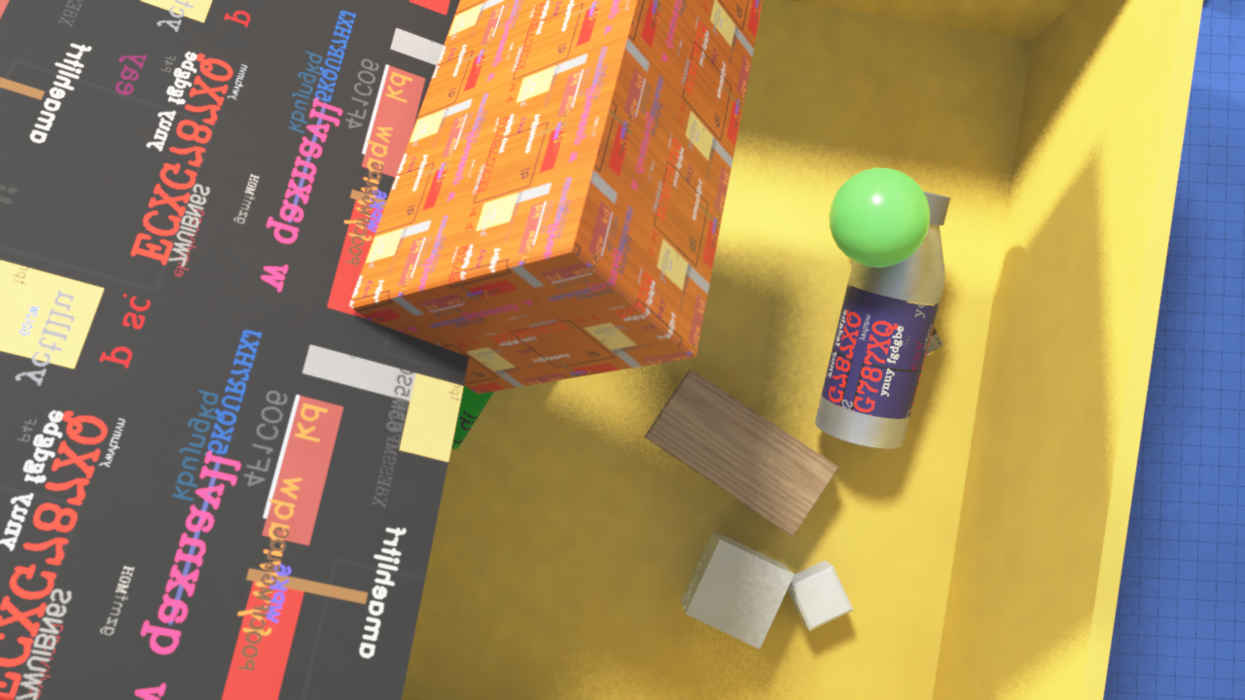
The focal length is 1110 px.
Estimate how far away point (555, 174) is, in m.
0.33
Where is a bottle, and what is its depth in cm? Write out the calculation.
Pixel: (883, 342)
Opposite edges: (842, 305), (932, 327)
Size in pixels = sqrt((932 - 842)^2 + (327 - 305)^2) = 93 px
Actual size ≈ 4.2 cm
Distance from the camera = focal length * actual size / size in pixels = 1110 * 4.2 / 93 = 50.1 cm
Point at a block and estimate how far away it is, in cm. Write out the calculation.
Pixel: (741, 452)
Opposite edges: (666, 402), (816, 502)
Size in pixels = sqrt((816 - 666)^2 + (502 - 402)^2) = 180 px
Actual size ≈ 8.6 cm
Distance from the camera = focal length * actual size / size in pixels = 1110 * 8.6 / 180 = 53.0 cm
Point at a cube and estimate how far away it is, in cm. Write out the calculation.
Pixel: (819, 595)
Opposite edges: (806, 569), (830, 621)
Size in pixels = sqrt((830 - 806)^2 + (621 - 569)^2) = 57 px
Actual size ≈ 2.7 cm
Distance from the camera = focal length * actual size / size in pixels = 1110 * 2.7 / 57 = 52.6 cm
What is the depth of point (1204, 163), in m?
0.57
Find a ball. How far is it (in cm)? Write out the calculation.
Pixel: (879, 217)
Opposite edges: (829, 217), (929, 217)
Size in pixels = 929 - 829 = 100 px
Actual size ≈ 4.2 cm
Distance from the camera = focal length * actual size / size in pixels = 1110 * 4.2 / 100 = 46.6 cm
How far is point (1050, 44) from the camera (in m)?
0.54
